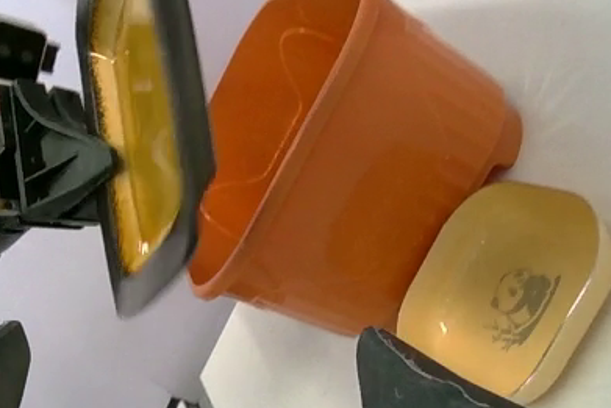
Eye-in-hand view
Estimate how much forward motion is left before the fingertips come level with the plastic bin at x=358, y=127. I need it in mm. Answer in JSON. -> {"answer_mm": 255}
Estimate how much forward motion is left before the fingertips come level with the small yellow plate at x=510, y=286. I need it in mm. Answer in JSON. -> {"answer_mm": 171}
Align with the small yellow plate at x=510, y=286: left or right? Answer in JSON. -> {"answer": "right"}
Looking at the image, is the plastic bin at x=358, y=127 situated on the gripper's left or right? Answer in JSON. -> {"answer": "right"}
